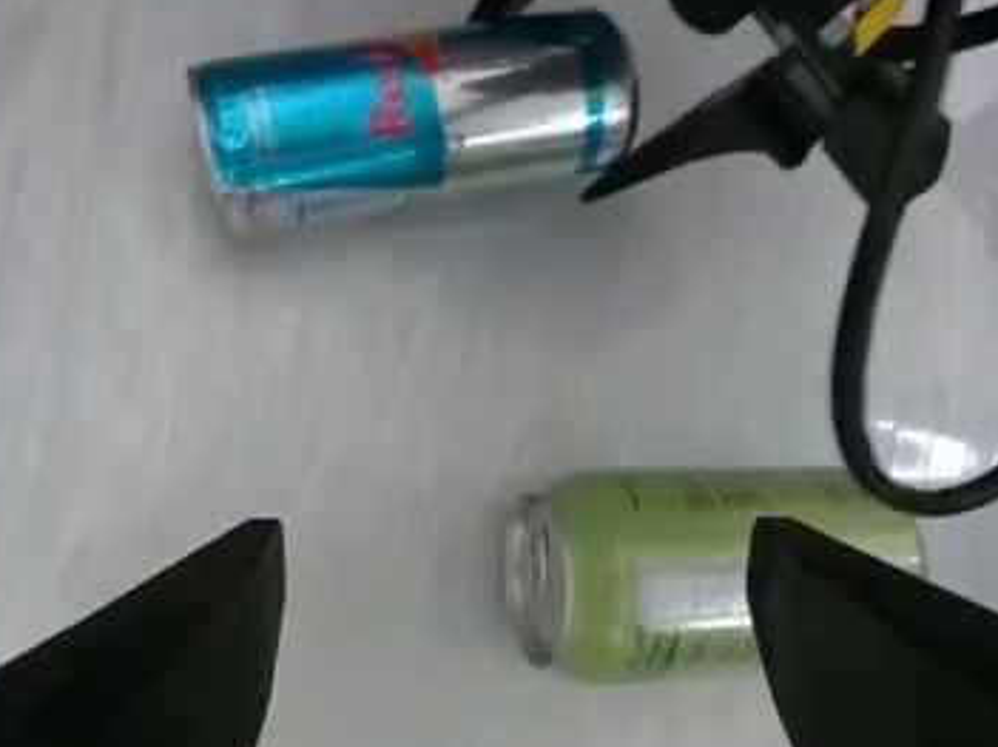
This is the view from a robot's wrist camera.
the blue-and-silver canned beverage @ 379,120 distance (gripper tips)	183 mm
